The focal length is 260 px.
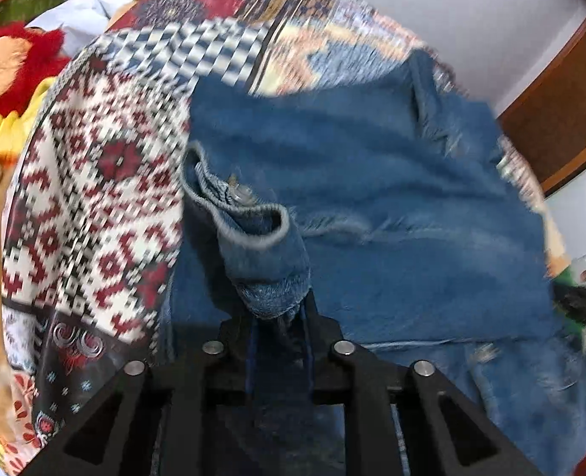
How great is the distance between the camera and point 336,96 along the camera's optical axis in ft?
0.638

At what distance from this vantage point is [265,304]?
0.102 metres

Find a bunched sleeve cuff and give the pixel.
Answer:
[254,234]

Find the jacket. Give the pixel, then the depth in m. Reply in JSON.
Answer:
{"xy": [385, 214], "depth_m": 0.170}

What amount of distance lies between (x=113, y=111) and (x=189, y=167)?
0.374 feet

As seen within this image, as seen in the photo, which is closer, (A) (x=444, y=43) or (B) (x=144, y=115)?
(B) (x=144, y=115)

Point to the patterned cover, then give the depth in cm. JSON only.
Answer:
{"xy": [102, 196], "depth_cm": 15.5}

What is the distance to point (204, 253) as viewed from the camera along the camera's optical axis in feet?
0.472

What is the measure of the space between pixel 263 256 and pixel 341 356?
4.7 centimetres

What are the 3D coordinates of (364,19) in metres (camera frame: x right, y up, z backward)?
(0.158, 0.457, -0.389)

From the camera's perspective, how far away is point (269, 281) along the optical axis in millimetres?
103

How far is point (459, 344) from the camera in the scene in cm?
14.9

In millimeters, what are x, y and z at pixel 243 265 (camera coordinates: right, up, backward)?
(-19, -11, -99)

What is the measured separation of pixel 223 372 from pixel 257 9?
469mm

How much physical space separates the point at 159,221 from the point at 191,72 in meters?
0.146

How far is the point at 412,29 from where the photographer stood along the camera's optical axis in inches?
41.13

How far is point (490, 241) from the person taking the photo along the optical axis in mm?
182

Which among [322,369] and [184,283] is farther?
[184,283]

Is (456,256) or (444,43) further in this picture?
(444,43)

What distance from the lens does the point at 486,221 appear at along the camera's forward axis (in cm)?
19.3
